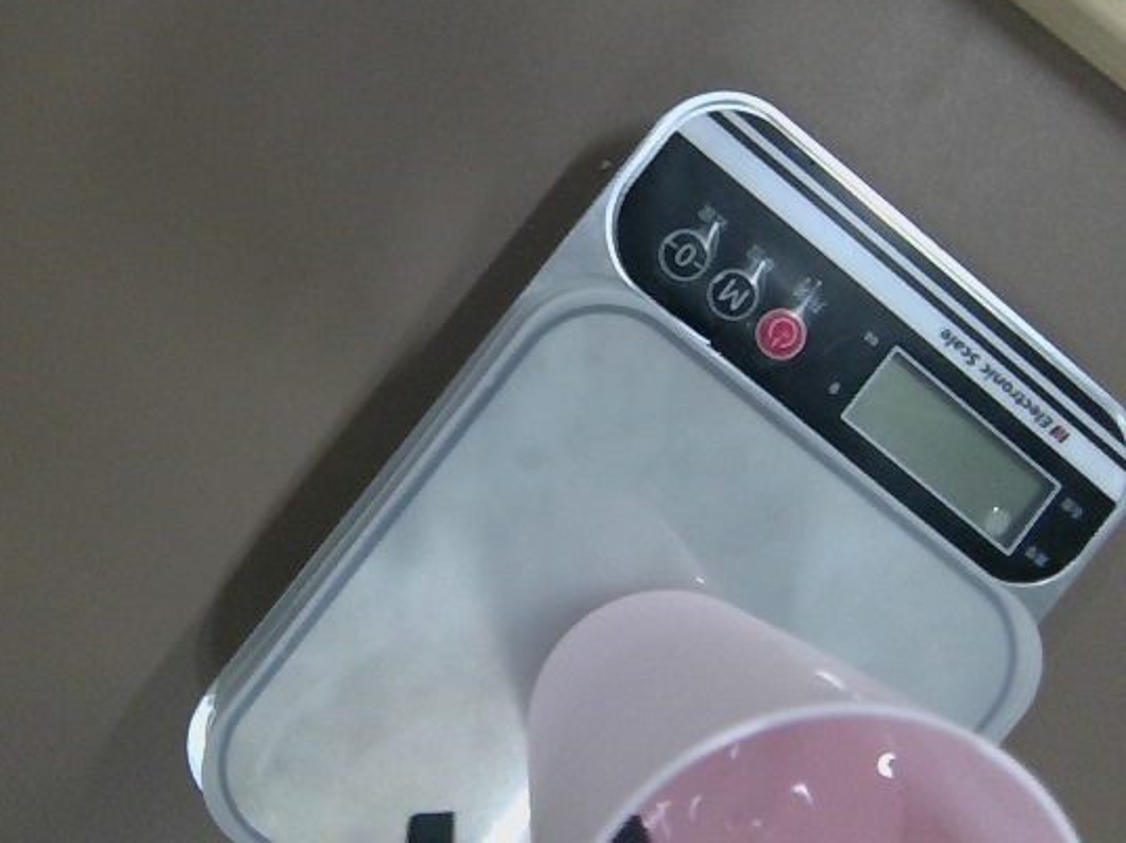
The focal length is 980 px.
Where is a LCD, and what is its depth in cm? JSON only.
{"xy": [904, 412], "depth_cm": 22.8}
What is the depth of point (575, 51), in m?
0.238
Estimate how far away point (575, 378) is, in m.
0.208
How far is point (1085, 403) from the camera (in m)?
0.231
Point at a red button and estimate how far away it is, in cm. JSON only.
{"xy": [783, 334], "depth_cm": 22.4}
